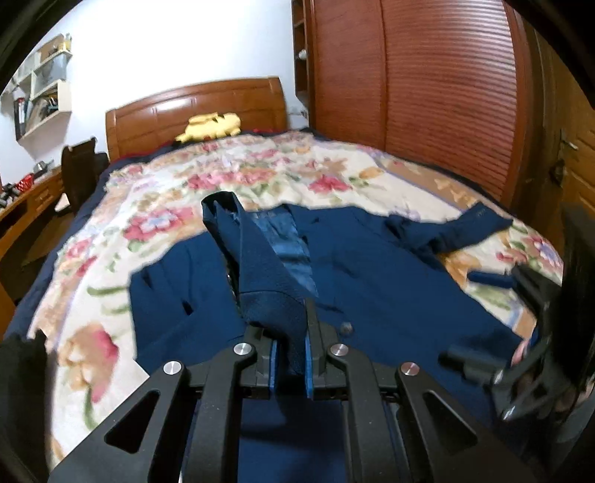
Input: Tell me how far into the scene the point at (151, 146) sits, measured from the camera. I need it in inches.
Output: 51.2
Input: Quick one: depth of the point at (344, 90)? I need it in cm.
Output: 111.3
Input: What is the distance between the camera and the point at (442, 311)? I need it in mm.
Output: 268
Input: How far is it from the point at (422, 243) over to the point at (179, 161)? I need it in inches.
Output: 48.9
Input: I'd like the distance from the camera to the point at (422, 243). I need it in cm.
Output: 35.8
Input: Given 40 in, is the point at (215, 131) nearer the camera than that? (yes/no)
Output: No
